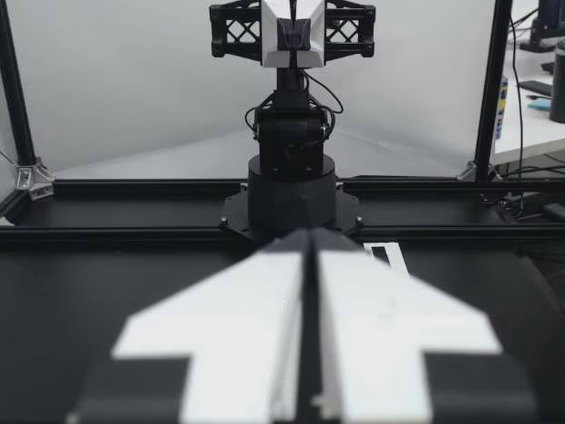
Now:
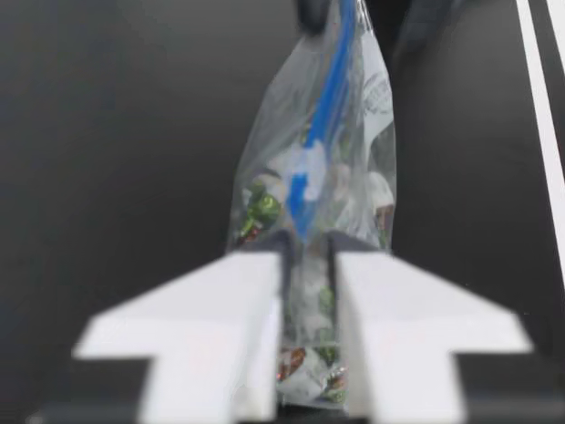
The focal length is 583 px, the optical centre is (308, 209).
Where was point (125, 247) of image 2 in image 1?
out of view
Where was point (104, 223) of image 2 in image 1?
out of view
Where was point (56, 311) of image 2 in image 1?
out of view
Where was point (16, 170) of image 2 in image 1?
out of view
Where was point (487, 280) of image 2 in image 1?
out of view
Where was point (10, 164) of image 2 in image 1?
out of view
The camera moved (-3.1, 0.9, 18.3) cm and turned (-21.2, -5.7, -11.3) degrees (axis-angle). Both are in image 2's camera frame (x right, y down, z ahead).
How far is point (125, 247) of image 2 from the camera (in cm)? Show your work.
In image 1: out of view, so can't triangulate
Estimated depth ~ 28.2 cm
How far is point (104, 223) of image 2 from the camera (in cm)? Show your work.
In image 1: out of view, so can't triangulate
Estimated depth ~ 29.0 cm
